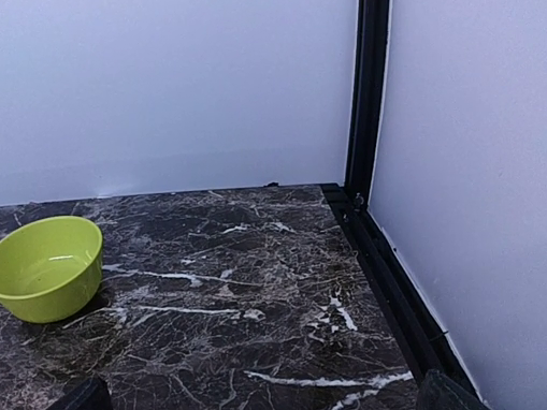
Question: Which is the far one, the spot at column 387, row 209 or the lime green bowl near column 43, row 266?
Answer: Looks like the spot at column 387, row 209.

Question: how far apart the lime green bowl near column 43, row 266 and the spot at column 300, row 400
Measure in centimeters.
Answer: They're about 26 centimeters apart.

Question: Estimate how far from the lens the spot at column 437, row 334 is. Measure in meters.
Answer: Around 0.31 meters.

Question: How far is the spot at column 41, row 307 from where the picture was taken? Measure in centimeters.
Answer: Roughly 22 centimeters from the viewpoint.

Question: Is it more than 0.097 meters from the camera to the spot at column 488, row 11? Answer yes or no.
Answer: Yes

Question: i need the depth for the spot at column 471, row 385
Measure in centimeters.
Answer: Around 26 centimeters.

